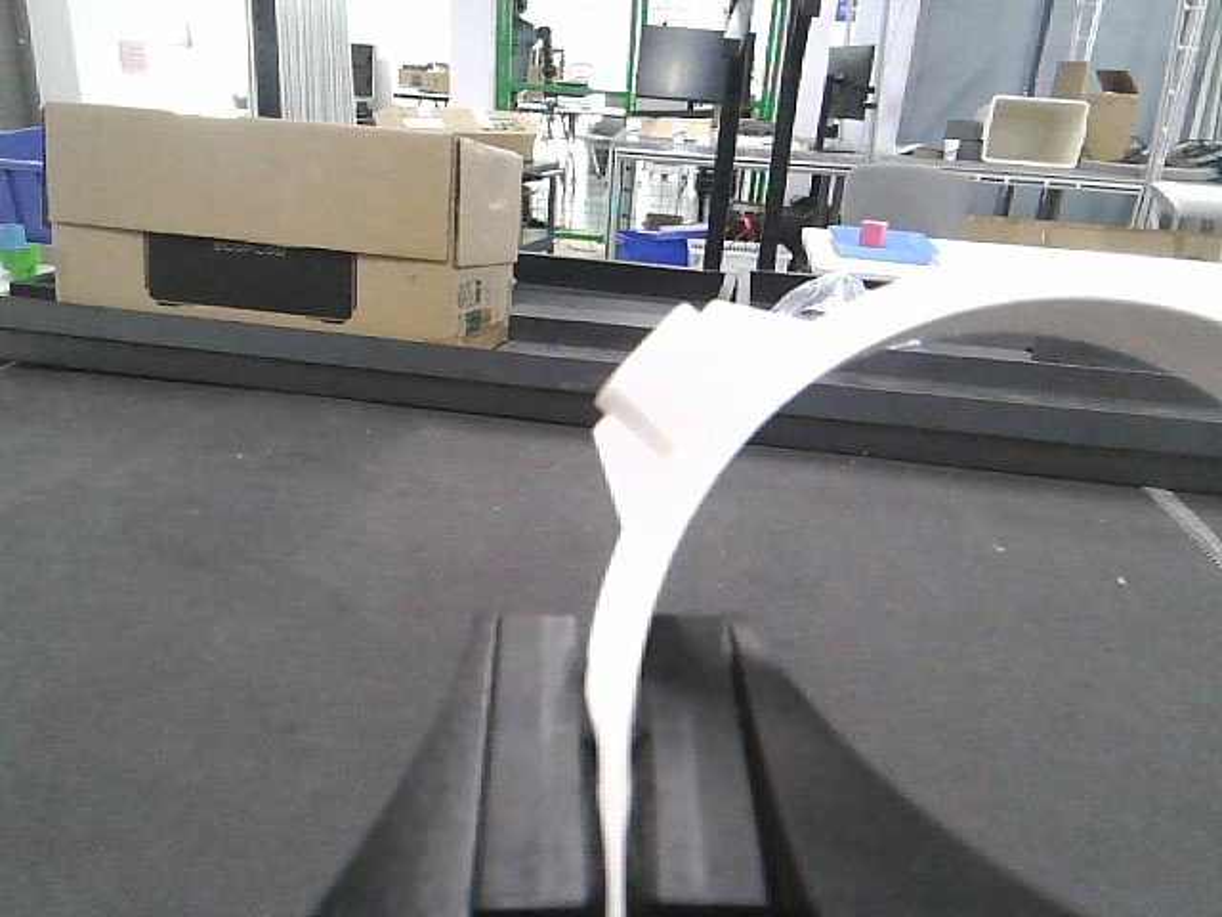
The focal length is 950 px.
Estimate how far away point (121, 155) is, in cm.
103.2
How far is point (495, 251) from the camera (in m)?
1.129
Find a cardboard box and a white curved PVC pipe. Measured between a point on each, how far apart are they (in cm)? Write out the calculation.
Cardboard box: pixel (270, 220), depth ≈ 102.9 cm
White curved PVC pipe: pixel (718, 367), depth ≈ 12.9 cm
Gap across the image ≈ 44.0 cm
Depth gap = 102.9 - 12.9 = 90.0 cm
Distance = √(gap across the image² + depth gap²) = √(44.0² + 90.0²) = 100.2 cm
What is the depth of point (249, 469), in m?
0.885
